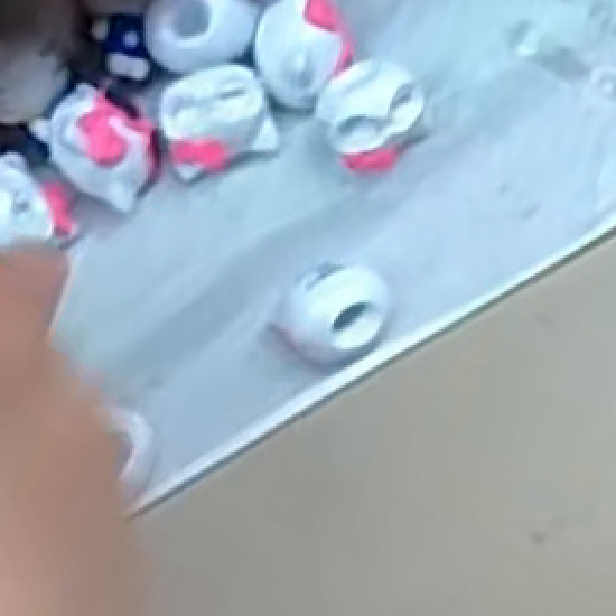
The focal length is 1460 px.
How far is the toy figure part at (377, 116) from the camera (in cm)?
35.0
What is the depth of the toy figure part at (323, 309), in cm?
34.2
